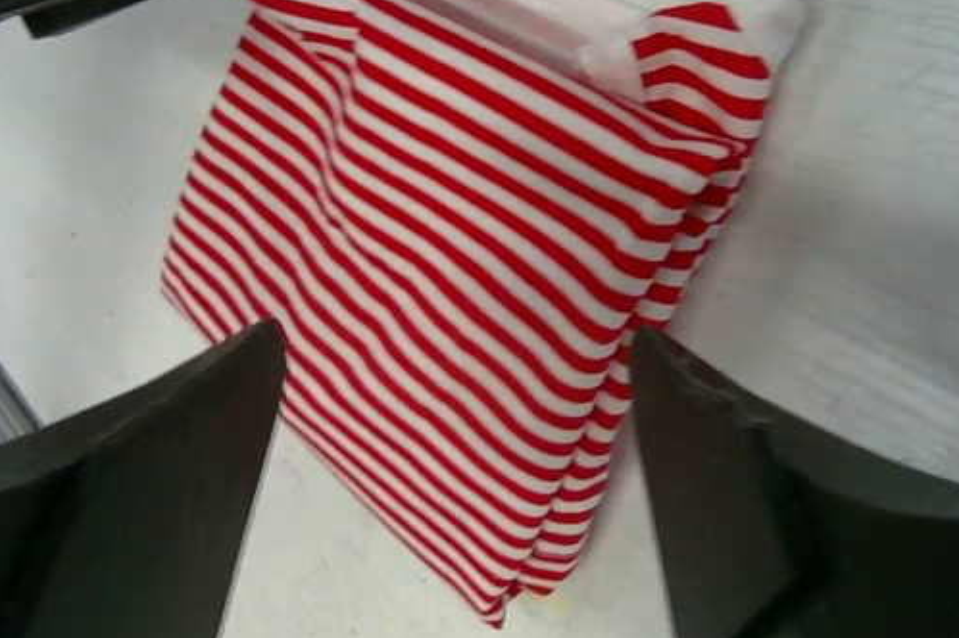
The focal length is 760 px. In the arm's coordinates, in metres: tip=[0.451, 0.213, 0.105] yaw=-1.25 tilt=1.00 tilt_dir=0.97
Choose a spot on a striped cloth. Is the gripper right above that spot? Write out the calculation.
Striped cloth: at (462, 181)
Going straight down, the gripper lands at: (607, 303)
Gap right in the image ≈ -0.047 m
Gap up in the image ≈ 0.028 m
Image right, in the arm's axes = (cos(yaw), sin(yaw)) = (cos(-1.25), sin(-1.25)) = (0.315, -0.949)
Image up, in the arm's axes = (-sin(yaw), cos(yaw)) = (0.949, 0.315)
Move = gap right × image right + gap up × image up = -0.047 × (0.315, -0.949) + 0.028 × (0.949, 0.315) = (0.012, 0.053) m
New position = tip + move = (0.451, 0.213) + (0.012, 0.053) = (0.463, 0.266) m
Distance to move = √(0.012² + 0.053²) = 0.054 m
Lined up (within 0.02 m)? 0.054 ≥ 0.02, so no
